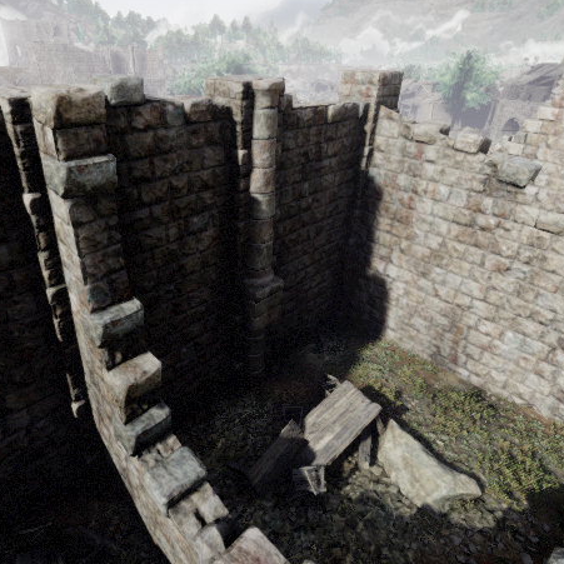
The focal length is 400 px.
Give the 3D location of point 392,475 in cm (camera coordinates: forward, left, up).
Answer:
(950, -251, -442)

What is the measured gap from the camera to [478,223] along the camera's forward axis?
10.7 metres

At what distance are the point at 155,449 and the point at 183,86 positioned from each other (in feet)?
200

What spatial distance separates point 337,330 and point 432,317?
11.6ft

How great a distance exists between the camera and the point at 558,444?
1048 centimetres

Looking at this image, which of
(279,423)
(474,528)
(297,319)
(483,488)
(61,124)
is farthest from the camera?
(297,319)

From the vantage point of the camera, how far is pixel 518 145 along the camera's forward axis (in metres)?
14.0

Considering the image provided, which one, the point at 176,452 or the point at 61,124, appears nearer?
the point at 61,124

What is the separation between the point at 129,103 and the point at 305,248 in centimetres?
678

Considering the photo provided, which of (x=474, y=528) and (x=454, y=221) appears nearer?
(x=474, y=528)

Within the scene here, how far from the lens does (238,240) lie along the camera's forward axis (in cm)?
962

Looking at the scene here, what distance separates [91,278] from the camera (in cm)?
622

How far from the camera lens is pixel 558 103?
1280 centimetres

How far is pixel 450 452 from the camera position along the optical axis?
10.2 meters

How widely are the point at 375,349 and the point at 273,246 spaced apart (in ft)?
18.6

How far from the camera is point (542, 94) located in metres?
60.7

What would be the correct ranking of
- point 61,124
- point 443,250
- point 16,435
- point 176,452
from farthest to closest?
point 443,250, point 16,435, point 176,452, point 61,124

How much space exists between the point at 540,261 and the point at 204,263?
8205 mm

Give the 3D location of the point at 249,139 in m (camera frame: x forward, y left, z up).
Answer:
(8.62, 0.72, 3.15)

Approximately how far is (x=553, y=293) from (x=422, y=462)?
5200 millimetres

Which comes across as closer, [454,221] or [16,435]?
[16,435]

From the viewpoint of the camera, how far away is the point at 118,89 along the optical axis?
643 centimetres

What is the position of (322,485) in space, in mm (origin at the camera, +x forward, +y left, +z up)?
(8592, -818, -4223)
